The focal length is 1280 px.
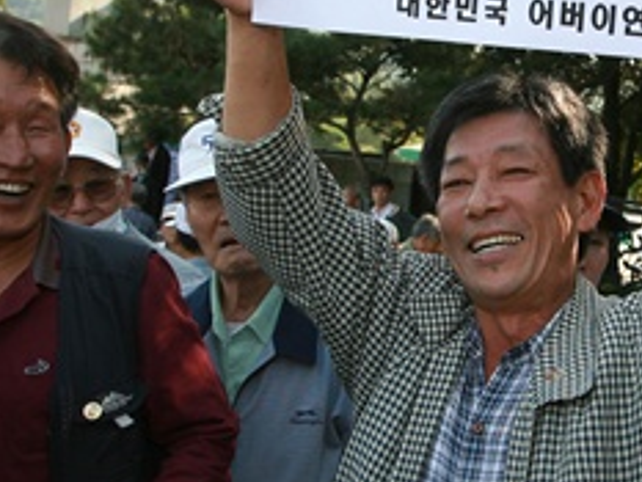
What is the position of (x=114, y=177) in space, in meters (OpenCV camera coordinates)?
(-0.80, -0.25, 5.13)

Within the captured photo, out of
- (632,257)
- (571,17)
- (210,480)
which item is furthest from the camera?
(632,257)

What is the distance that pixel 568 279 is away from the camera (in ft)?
7.75

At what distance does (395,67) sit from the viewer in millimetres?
20225

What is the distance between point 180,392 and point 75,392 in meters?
0.22

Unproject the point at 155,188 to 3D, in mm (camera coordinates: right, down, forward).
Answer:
(-1688, -548, 13459)

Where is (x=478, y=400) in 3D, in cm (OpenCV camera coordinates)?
(28, 29, 231)

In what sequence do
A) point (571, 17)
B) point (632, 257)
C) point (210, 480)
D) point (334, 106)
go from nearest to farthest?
point (571, 17), point (210, 480), point (632, 257), point (334, 106)

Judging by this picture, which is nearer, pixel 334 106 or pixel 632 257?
pixel 632 257

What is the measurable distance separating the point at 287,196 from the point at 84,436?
2.04ft

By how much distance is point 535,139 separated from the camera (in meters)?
2.34

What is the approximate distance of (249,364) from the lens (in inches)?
134

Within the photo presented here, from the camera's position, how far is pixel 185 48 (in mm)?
20251

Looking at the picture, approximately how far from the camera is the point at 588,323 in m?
2.28

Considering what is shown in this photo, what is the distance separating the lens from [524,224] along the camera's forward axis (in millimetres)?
2280

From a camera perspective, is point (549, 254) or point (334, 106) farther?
point (334, 106)

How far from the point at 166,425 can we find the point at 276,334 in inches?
31.7

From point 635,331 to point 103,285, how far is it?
42.7 inches

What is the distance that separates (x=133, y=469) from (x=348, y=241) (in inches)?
25.3

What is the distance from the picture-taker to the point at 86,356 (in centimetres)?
256

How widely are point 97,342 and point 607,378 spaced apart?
3.33 ft

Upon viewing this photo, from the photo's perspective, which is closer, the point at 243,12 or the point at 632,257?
the point at 243,12

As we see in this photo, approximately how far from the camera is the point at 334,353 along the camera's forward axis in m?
2.53
